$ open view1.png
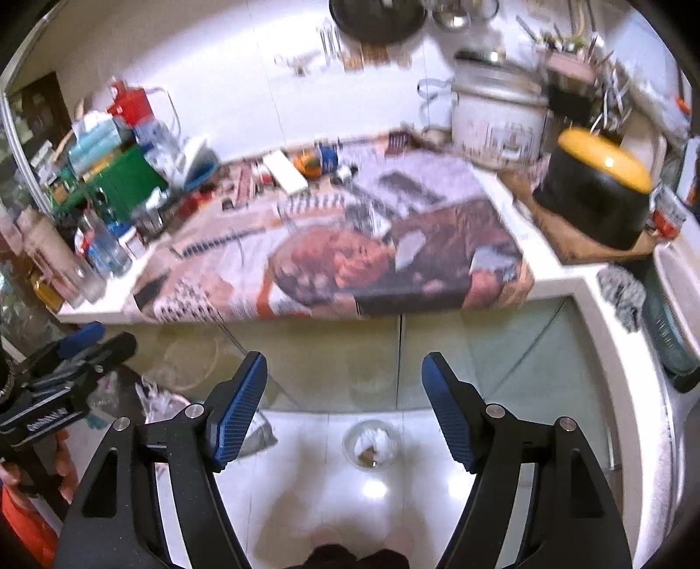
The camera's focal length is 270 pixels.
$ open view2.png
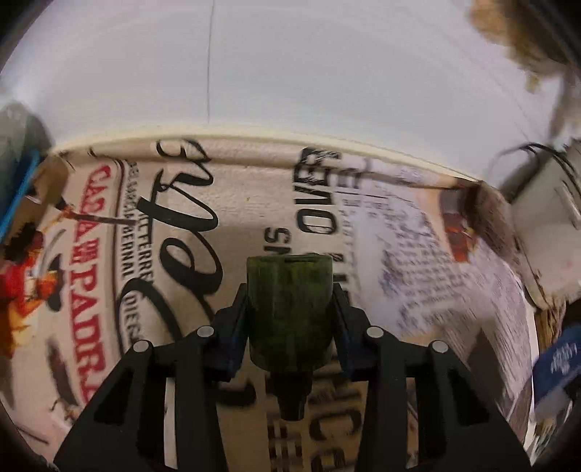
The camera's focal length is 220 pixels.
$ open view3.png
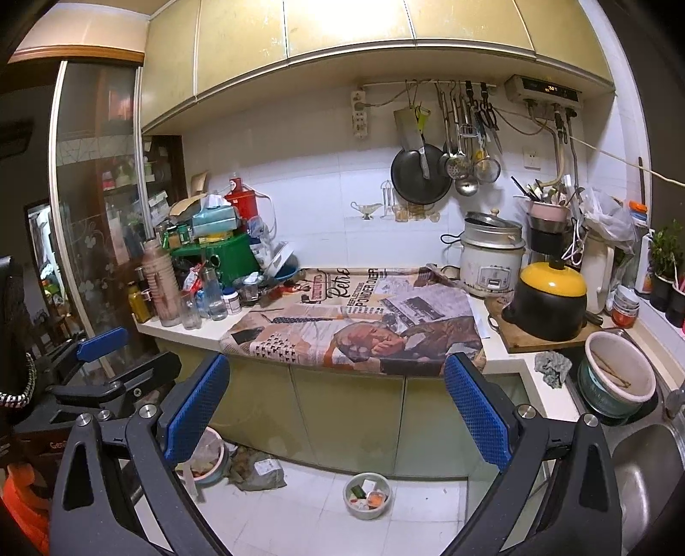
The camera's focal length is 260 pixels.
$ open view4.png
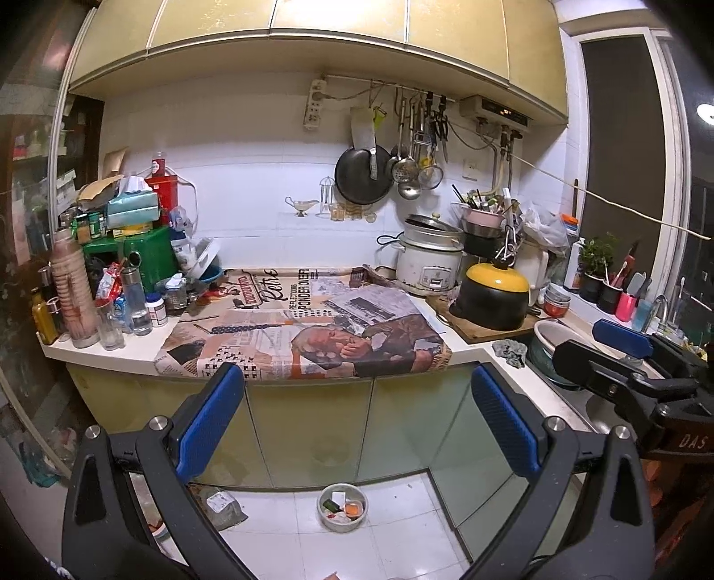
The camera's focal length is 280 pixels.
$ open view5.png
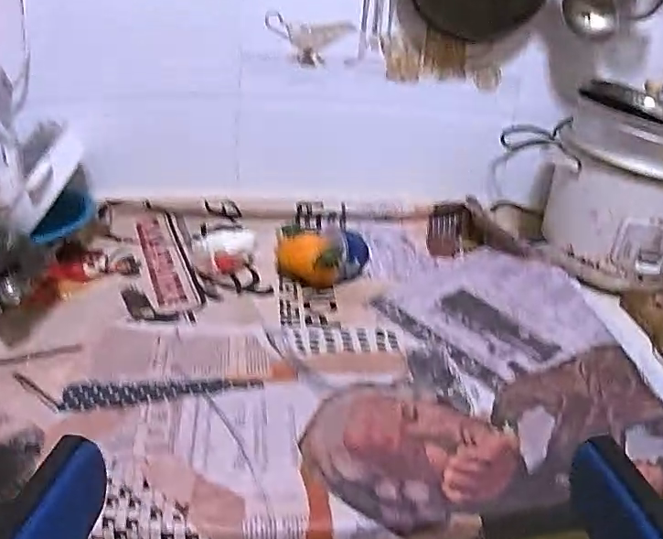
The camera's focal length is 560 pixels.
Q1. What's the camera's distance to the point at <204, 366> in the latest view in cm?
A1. 56.1 cm

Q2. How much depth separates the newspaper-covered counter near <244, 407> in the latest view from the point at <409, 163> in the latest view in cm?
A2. 36.7 cm

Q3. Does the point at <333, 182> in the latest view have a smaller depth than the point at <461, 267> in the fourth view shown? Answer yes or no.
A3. Yes

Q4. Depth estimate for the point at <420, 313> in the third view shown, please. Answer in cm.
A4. 80.3 cm

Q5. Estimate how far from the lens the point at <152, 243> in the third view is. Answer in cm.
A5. 79.0 cm

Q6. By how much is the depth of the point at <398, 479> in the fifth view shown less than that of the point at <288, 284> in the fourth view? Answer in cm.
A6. 57.8 cm

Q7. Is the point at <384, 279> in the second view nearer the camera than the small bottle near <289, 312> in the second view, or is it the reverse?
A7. The small bottle near <289, 312> in the second view

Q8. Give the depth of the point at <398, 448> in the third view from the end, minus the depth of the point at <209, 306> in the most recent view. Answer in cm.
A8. 12.8 cm

